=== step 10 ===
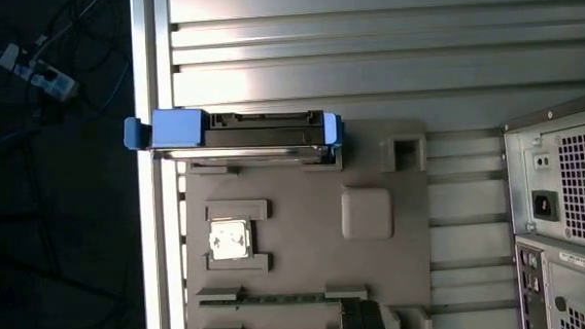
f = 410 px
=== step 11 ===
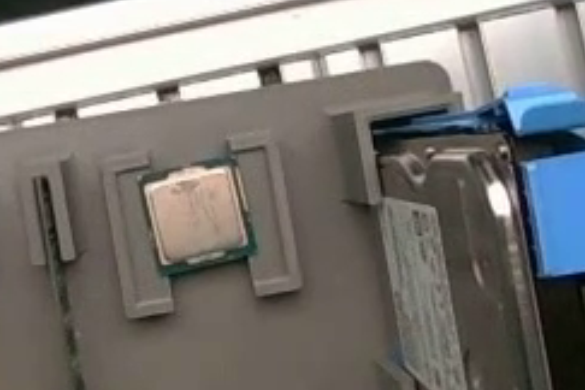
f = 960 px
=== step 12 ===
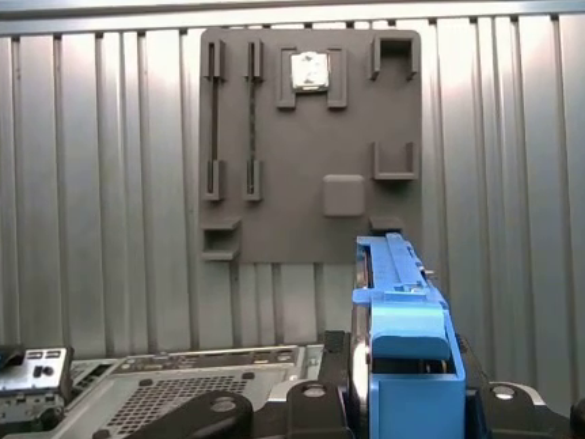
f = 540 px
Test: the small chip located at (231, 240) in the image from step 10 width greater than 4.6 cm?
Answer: no
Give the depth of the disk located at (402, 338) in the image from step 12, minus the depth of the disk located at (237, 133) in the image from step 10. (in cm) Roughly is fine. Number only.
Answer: -11
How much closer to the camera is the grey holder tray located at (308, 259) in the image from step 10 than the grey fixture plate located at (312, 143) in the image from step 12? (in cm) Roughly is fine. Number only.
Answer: 13
